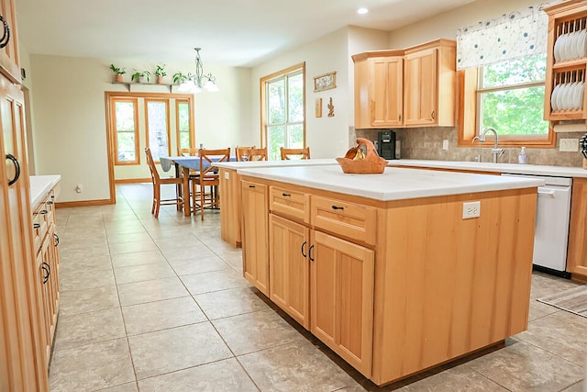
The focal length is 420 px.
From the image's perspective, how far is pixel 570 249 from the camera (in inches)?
125

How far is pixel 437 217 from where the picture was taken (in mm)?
1766

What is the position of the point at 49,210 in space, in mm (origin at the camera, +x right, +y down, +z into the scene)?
(-1427, 86, 2455)

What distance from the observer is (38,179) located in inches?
105

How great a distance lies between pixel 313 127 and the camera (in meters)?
6.26

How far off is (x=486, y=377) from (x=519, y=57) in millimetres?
3311

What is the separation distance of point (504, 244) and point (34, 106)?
7242mm

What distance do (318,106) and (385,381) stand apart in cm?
479

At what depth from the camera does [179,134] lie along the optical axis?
34.4ft

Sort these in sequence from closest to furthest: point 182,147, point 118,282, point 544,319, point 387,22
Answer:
point 544,319
point 118,282
point 387,22
point 182,147

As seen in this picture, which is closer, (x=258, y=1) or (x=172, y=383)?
(x=172, y=383)

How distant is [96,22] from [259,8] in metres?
2.07

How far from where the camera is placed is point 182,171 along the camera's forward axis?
6234 millimetres

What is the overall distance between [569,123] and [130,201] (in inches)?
266

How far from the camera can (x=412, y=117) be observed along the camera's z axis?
496 centimetres

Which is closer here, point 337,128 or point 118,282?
point 118,282

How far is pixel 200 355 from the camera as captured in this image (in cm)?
214

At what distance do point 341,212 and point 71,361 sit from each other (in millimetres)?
1540

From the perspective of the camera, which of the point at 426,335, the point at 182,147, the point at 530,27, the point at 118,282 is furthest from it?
the point at 182,147

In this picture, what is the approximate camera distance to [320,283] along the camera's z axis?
2064 mm

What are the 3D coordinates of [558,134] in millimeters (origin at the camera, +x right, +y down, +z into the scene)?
(2409, -559, 3814)

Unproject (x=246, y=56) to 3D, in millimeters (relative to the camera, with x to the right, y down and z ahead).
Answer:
(-818, -2415, 7258)

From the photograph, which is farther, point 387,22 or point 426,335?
point 387,22
